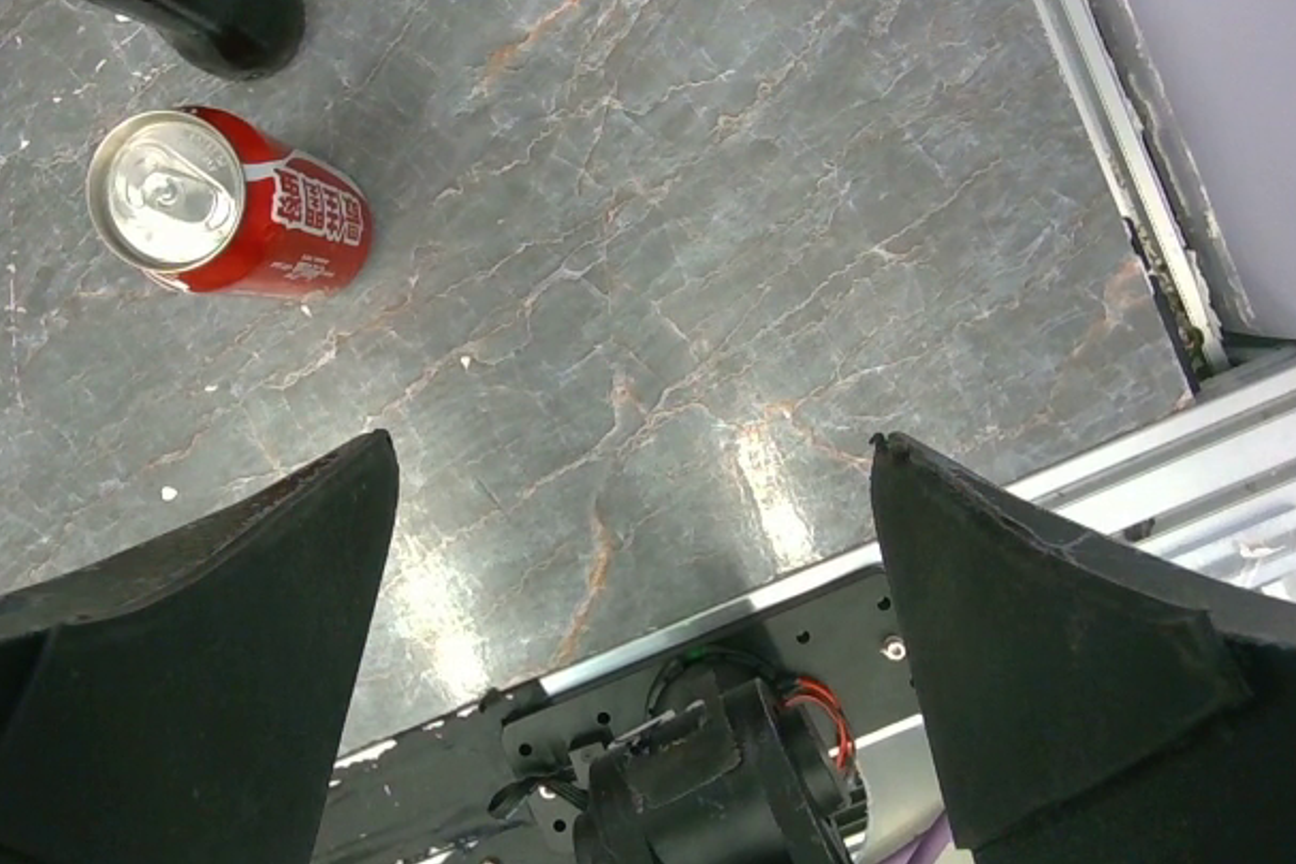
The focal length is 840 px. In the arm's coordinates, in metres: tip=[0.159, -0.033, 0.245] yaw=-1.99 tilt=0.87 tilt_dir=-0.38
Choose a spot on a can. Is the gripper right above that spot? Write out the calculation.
Can: pixel (206, 203)
Going straight down, the gripper lands at: (655, 391)
Gap right in the picture ≈ -0.146 m
Gap up in the picture ≈ 0.068 m
Picture right, in the arm's axes = (cos(yaw), sin(yaw)) = (cos(-1.99), sin(-1.99)) = (-0.407, -0.913)
Picture up, in the arm's axes = (-sin(yaw), cos(yaw)) = (0.913, -0.407)
Move = gap right × picture right + gap up × picture up = -0.146 × (-0.407, -0.913) + 0.068 × (0.913, -0.407) = (0.122, 0.106) m
Target = tip + move = (0.159, -0.033) + (0.122, 0.106) = (0.281, 0.073) m
Length of the move = √(0.122² + 0.106²) = 0.162 m
Lined up (within 0.02 m)? 0.162 ≥ 0.02, so no
